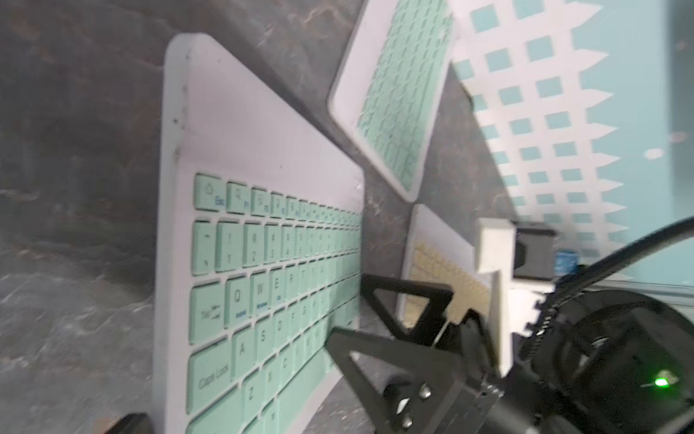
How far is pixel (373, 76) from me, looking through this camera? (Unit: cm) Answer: Approximately 35.4 cm.
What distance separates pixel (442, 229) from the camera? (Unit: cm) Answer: Approximately 45.8 cm.
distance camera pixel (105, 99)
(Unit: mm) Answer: Approximately 189 mm.
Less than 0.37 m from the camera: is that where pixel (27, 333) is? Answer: Yes.
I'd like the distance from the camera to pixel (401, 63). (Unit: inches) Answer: Approximately 15.4 in.
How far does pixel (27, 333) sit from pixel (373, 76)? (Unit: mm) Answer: Approximately 298 mm.
